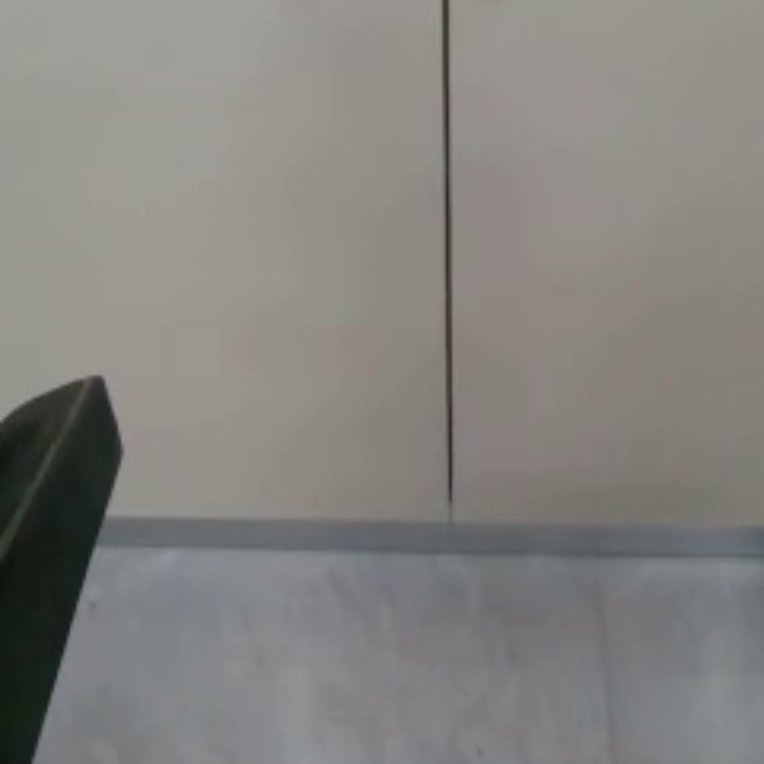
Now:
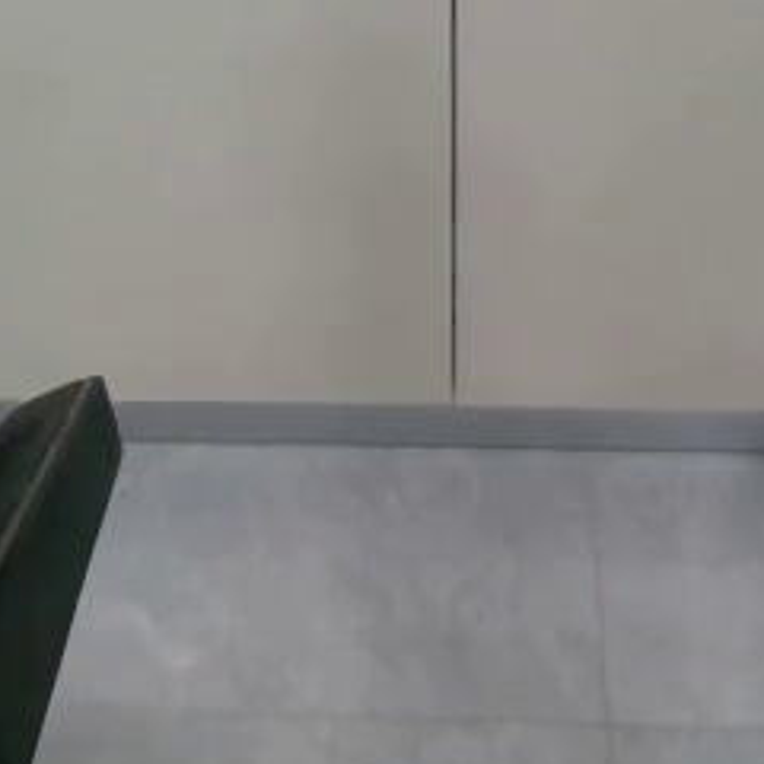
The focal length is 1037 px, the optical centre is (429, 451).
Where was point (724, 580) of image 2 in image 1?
[750, 709]
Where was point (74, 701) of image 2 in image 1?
out of view
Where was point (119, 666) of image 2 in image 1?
out of view
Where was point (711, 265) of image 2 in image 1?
[740, 384]
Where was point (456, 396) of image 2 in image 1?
[454, 511]
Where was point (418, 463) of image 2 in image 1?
[413, 570]
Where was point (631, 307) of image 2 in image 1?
[650, 425]
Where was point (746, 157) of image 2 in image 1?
out of view
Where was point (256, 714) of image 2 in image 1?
out of view
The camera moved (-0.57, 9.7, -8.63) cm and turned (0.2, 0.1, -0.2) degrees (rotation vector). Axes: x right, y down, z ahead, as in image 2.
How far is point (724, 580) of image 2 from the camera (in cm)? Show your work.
In image 1: (750, 709)
Lens distortion: small
With the camera's turn undone = (750, 709) rotated by (-0.2, -0.1, 0.2) degrees = (747, 714)
Shift in y = 714 - 580 = 134 px
Pixels from centre = 714 - 451 = 263 px
Depth = (focal length * move down - pixels from centre * move ahead) / shift = (1037 * 9.7 - 263 * (-8.63)) / 134 = (10058.9 - (-2269.69)) / 134 = 12328.59 / 134 = 92.0 cm
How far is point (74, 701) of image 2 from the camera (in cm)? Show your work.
In image 1: out of view, so can't triangulate
Depth: about 84.3 cm
